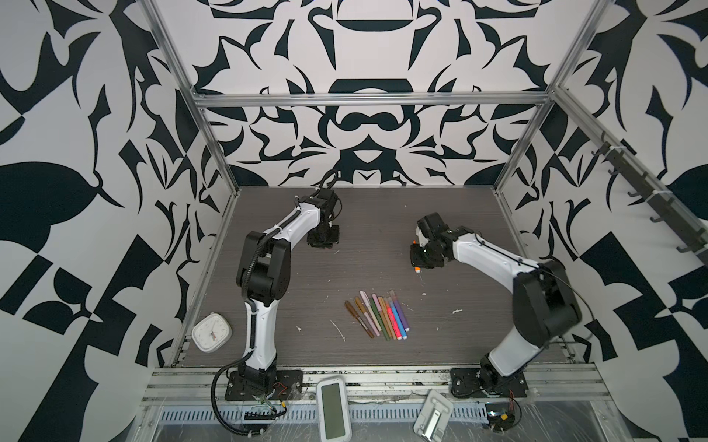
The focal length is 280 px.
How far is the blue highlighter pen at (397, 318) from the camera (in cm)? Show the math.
Physical span ~ 13.2 cm
Edge pixels: (389, 297), (405, 339)
Span in the image = sqrt((405 - 389)**2 + (339 - 297)**2) = 45 px
Depth = focal length * physical span / span in the image = 280 * 13.2 / 45 = 82.1 cm
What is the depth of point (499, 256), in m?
0.553
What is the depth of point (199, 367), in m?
0.786
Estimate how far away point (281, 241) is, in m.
0.577
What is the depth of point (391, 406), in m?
0.725
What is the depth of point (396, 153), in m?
1.148
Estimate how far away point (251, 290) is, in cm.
57.0
